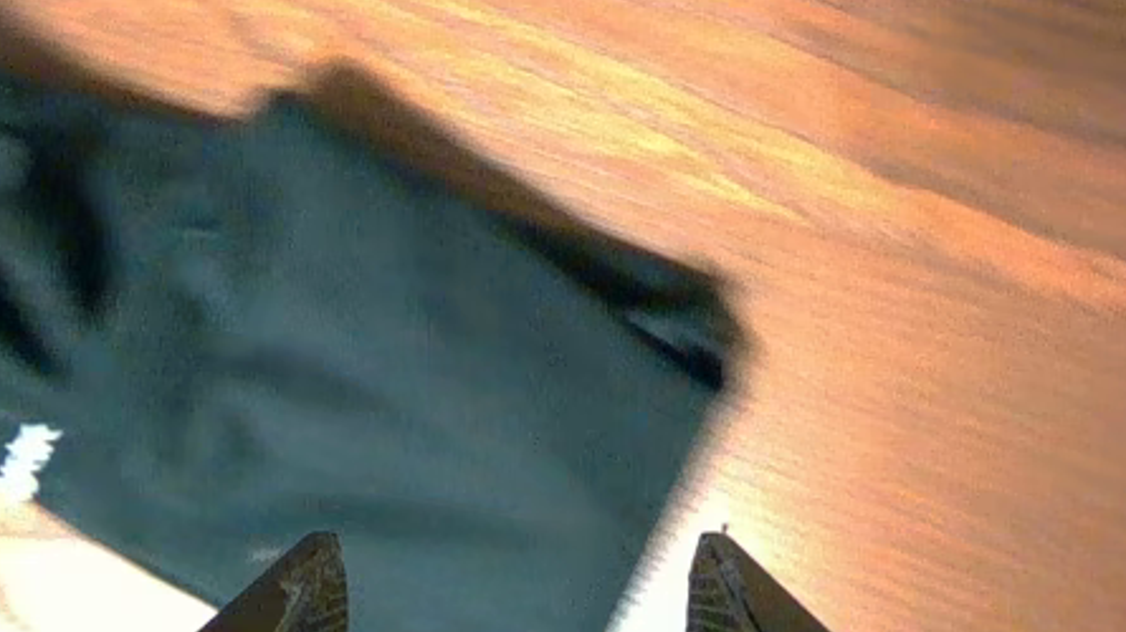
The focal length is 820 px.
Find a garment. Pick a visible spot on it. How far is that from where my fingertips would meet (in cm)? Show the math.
Where the fingertips would meet: pixel (517, 598), depth ≈ 9.5 cm
Garment: pixel (292, 350), depth ≈ 28.4 cm
Forward = object depth - fingertip depth = 28.4 - 9.5 = 18.9 cm
Right of the fingertips ≈ -7.8 cm
Down from the fingertips ≈ -1.7 cm
Total distance = sqrt(forward^2 + right^2 + down^2) = sqrt(18.9^2 + (-7.8)^2 + (-1.7)^2) = 20.5 cm
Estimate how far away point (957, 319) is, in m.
0.246
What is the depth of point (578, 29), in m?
0.262
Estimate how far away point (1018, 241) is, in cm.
24.1
